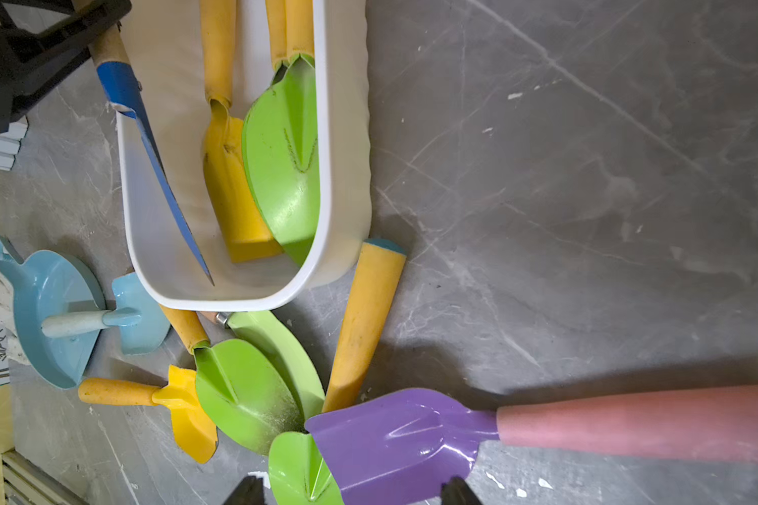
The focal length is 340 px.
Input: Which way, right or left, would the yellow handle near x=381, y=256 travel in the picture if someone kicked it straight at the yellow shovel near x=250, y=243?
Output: left
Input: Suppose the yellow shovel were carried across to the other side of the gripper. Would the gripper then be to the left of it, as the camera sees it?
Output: yes
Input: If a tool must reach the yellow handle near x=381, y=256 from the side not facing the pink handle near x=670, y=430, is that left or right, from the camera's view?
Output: left
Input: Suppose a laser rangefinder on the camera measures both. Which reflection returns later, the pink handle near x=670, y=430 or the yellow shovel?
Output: the yellow shovel
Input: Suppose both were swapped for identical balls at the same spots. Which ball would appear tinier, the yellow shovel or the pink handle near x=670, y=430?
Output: the yellow shovel
